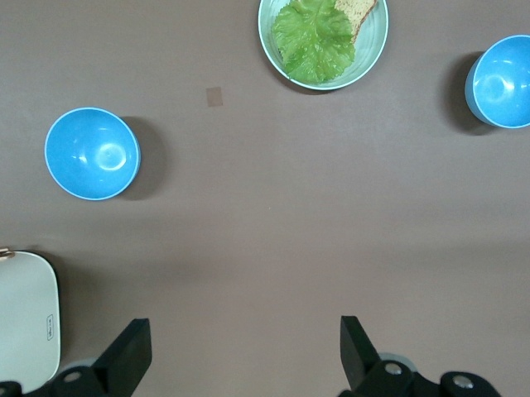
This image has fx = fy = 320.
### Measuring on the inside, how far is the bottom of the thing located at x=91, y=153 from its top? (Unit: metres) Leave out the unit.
0.043

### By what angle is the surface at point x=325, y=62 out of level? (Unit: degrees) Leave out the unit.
3

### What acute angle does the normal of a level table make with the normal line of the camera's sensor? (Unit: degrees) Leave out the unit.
7

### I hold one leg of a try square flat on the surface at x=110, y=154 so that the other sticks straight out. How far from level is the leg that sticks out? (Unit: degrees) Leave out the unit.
86

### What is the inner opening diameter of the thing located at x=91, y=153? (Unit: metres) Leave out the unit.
0.124

